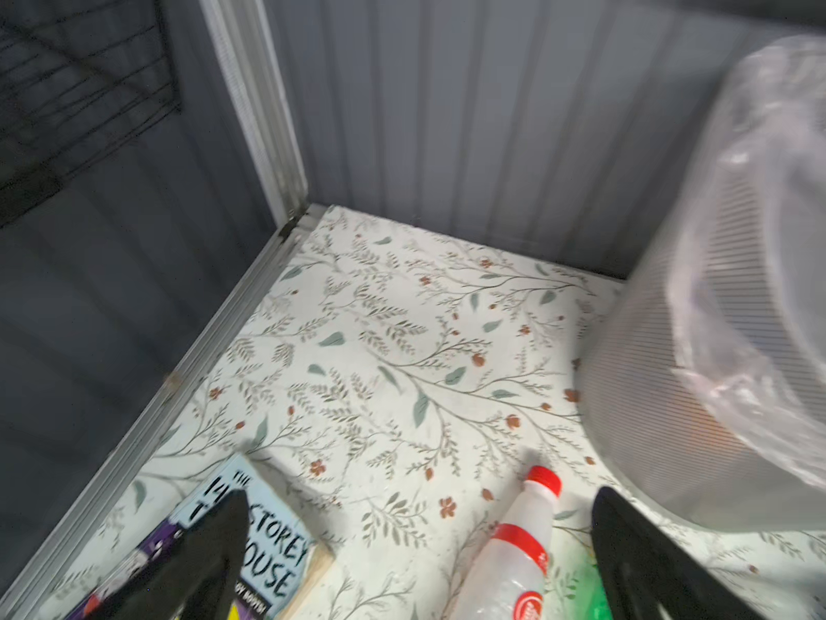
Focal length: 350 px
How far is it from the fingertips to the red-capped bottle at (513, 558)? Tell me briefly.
Measured from the fingertips, the red-capped bottle at (513, 558) is 0.222 metres away.
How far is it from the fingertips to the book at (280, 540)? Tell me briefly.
Measured from the fingertips, the book at (280, 540) is 0.244 metres away.
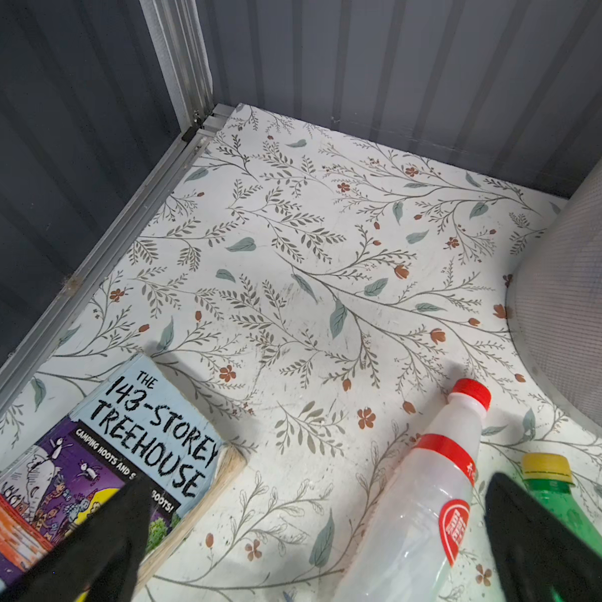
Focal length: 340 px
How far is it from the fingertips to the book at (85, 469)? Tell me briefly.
Measured from the fingertips, the book at (85, 469) is 0.232 metres away.
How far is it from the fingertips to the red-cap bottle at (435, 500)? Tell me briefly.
Measured from the fingertips, the red-cap bottle at (435, 500) is 0.166 metres away.
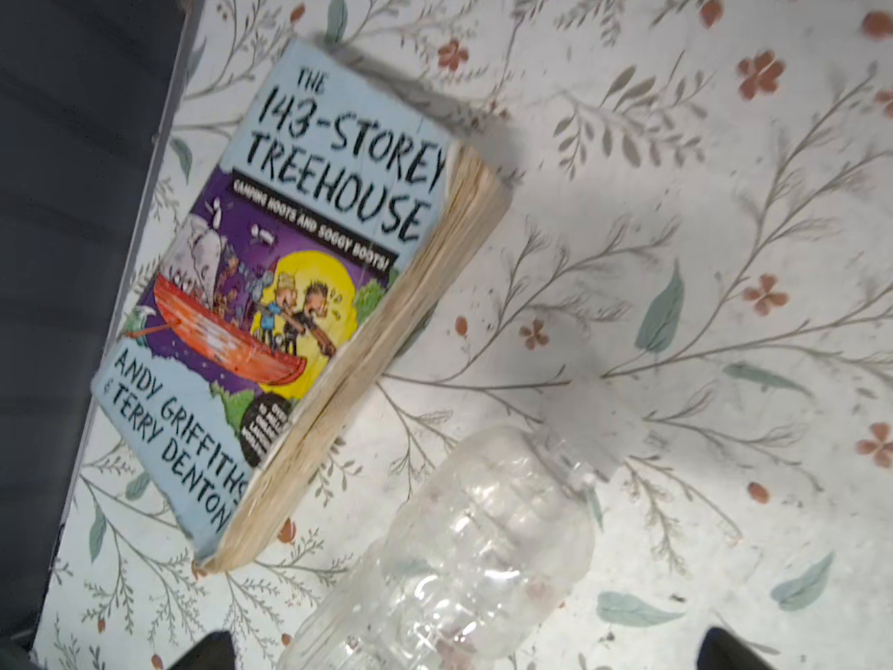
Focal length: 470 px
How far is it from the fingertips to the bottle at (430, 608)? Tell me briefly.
Measured from the fingertips, the bottle at (430, 608) is 0.061 metres away.
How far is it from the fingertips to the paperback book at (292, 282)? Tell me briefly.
Measured from the fingertips, the paperback book at (292, 282) is 0.164 metres away.
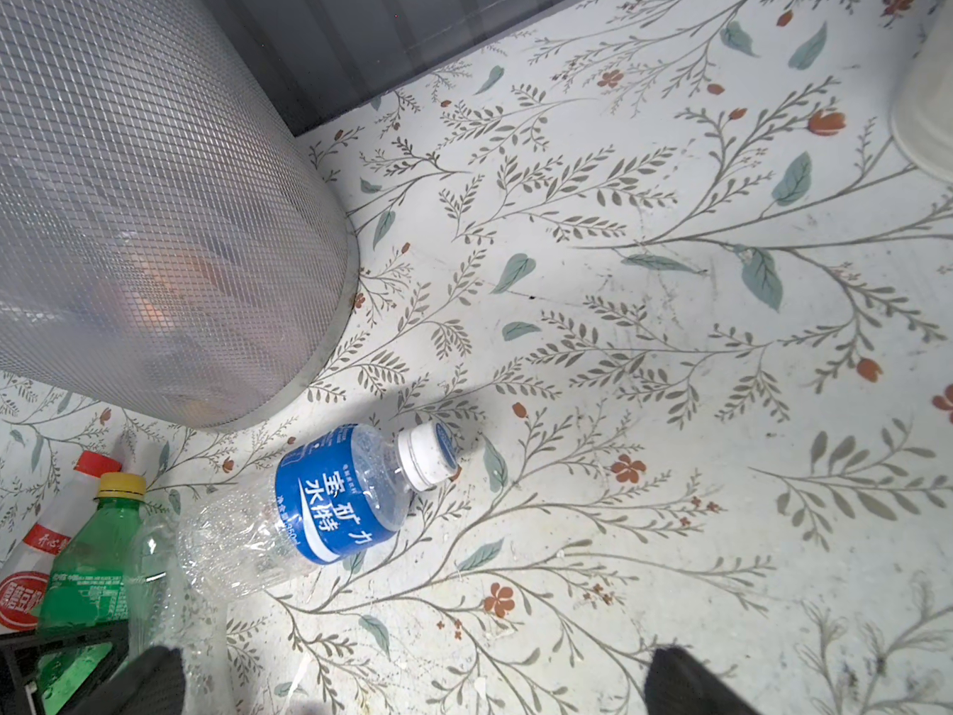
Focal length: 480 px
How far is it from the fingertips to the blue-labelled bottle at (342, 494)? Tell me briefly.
Measured from the fingertips, the blue-labelled bottle at (342, 494) is 0.147 metres away.
